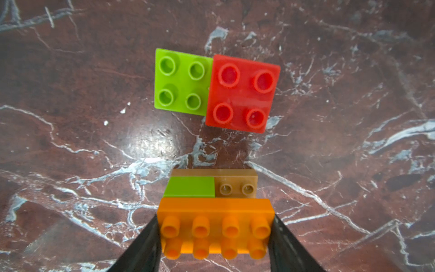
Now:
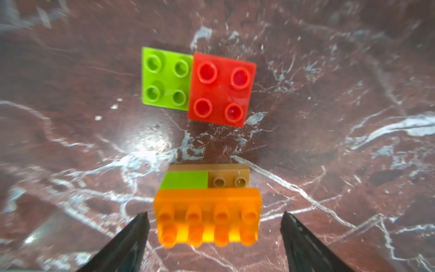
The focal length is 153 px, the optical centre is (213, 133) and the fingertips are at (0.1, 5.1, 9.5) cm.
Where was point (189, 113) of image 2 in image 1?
[207, 119]
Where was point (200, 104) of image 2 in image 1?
[220, 110]
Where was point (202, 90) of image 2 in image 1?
[223, 94]
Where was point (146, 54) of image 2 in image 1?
[159, 55]
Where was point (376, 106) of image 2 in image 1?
[396, 109]
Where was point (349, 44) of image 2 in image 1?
[370, 44]
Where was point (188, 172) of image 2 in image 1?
[192, 177]
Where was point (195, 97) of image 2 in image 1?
[215, 102]
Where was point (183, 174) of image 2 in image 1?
[188, 180]
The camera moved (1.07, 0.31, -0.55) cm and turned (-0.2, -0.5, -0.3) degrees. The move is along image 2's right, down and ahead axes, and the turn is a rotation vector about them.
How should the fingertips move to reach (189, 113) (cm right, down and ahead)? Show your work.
Same point in image 1: (207, 119)
Lens distortion: small
With the camera's turn undone = (207, 119) rotated by (0.2, 0.5, 0.3) degrees = (208, 118)
Shift in x = 208 − 189 = 19 px
Pixels from centre = 208 − 213 = -5 px
Depth = (focal length × move right − pixels from centre × move ahead) / shift = (153 × 1.07 − (-5) × (-0.55)) / 19 = (163.71 − 2.75) / 19 = 160.96 / 19 = 8.5 cm
Right of the camera = (x − centre x) × depth / focal length = (189 − 213) × 8.5 / 153 = -1.3 cm
Down from the camera = (y − centre y) × depth / focal length = (113 − 133) × 8.5 / 153 = -1.1 cm
Offset = (right, down, depth) − fingertips = (-1.3, -1.1, 8.5) − (0.1, 5.1, 9.5) = (-1.4, -6.2, -1.0) cm
Between the fingers? no
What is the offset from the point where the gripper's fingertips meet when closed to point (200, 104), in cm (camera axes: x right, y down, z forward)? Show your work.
Same point in image 1: (220, 110)
Lens distortion: small
With the camera's turn undone = (220, 110) rotated by (0.2, 0.5, 0.3) degrees = (221, 109)
Shift in x = 221 − 200 = 21 px
Pixels from centre = 221 − 213 = 8 px
Depth = (focal length × move right − pixels from centre × move ahead) / shift = (153 × 1.07 − 8 × (-0.55)) / 21 = (163.71 − (-4.4)) / 21 = 168.11 / 21 = 8.0 cm
Right of the camera = (x − centre x) × depth / focal length = (200 − 213) × 8.0 / 153 = -0.7 cm
Down from the camera = (y − centre y) × depth / focal length = (104 − 133) × 8.0 / 153 = -1.5 cm
Offset = (right, down, depth) − fingertips = (-0.7, -1.5, 8.0) − (0.1, 5.1, 9.5) = (-0.8, -6.6, -1.5) cm
Between the fingers? no
